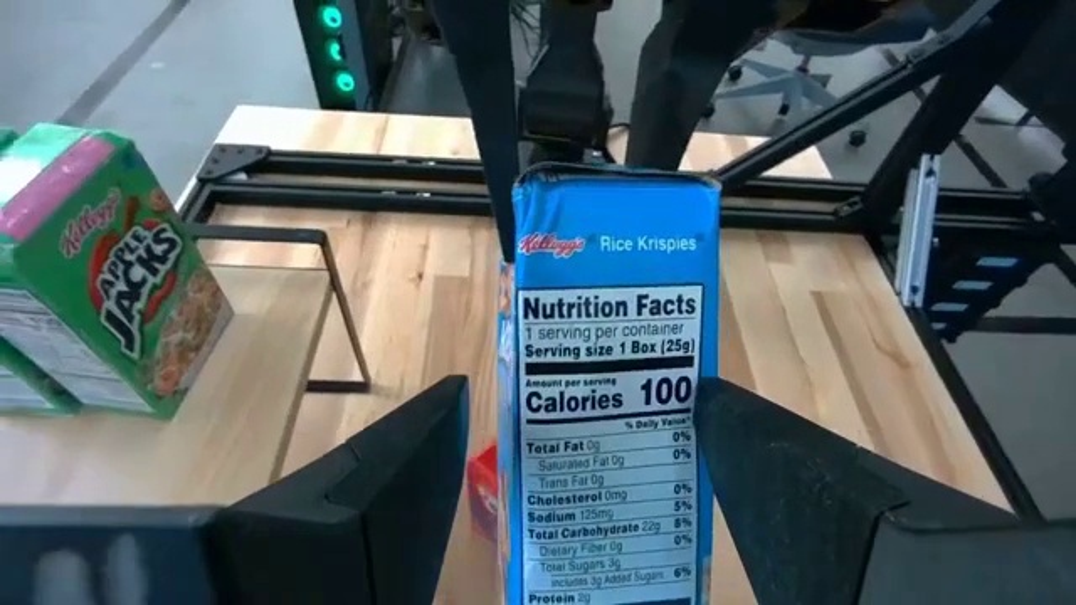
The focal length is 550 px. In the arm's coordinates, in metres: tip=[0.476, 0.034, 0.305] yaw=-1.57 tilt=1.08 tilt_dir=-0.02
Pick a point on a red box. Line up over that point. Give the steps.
Red box: pixel (483, 462)
Spot straight below the gripper: (591, 402)
Error right in the picture ≈ -0.036 m
Error up in the picture ≈ 0.077 m (measured in the arm's xy plane; from this camera angle, the point appears below the landing spot)
Picture right, in the arm's axes = (cos(yaw), sin(yaw)) = (cos(-1.57), sin(-1.57)) = (0.001, -1.000)
Picture up, in the arm's axes = (-sin(yaw), cos(yaw)) = (1.000, 0.001)
Move = error right * picture right + error up * picture up = -0.036 * (0.001, -1.000) + 0.077 * (1.000, 0.001) = (0.077, 0.036) m
New position = tip + move = (0.476, 0.034) + (0.077, 0.036) = (0.553, 0.070) m
Distance to move = sqrt(0.077^2 + 0.036^2) = 0.085 m
Lined up before moving (within 0.02 m)? 0.085 >= 0.02, so no
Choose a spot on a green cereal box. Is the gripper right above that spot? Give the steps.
Green cereal box: pixel (113, 305)
Spot straight below the gripper: (591, 402)
Error right in the picture ≈ -0.189 m
Error up in the picture ≈ 0.092 m
Picture right, in the arm's axes = (cos(yaw), sin(yaw)) = (cos(-1.57), sin(-1.57)) = (0.001, -1.000)
Picture up, in the arm's axes = (-sin(yaw), cos(yaw)) = (1.000, 0.001)
Move = error right * picture right + error up * picture up = -0.189 * (0.001, -1.000) + 0.092 * (1.000, 0.001) = (0.092, 0.189) m
New position = tip + move = (0.476, 0.034) + (0.092, 0.189) = (0.568, 0.223) m
Distance to move = sqrt(0.092^2 + 0.189^2) = 0.210 m
Lined up (within 0.02 m)? 0.210 >= 0.02, so no
